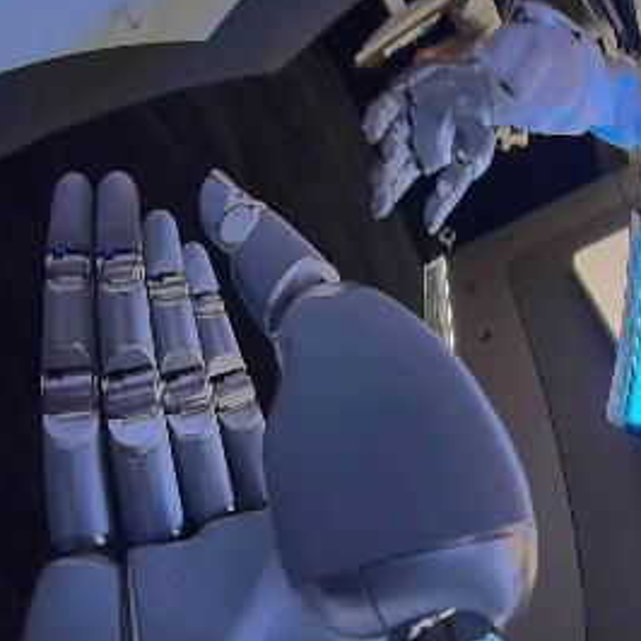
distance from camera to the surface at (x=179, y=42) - 11.8 in
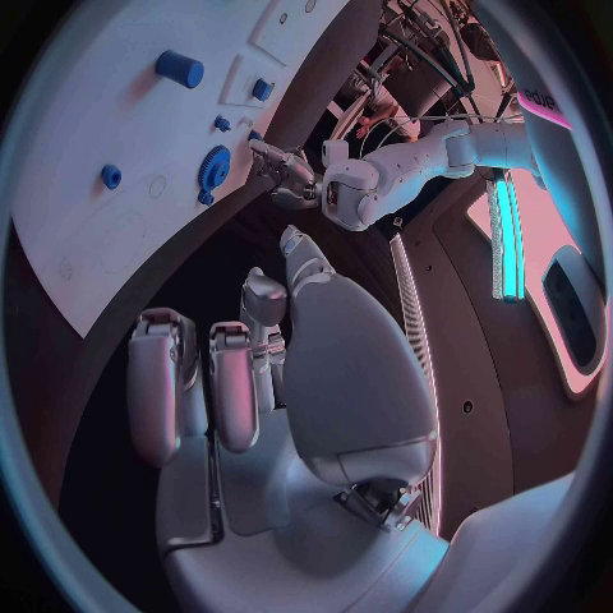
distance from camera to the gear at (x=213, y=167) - 7.8 in
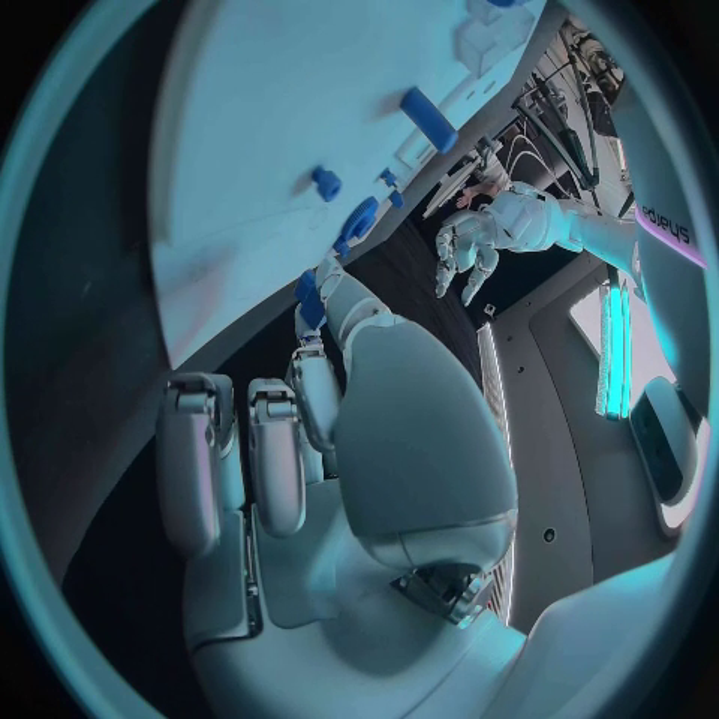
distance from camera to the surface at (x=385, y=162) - 6.5 in
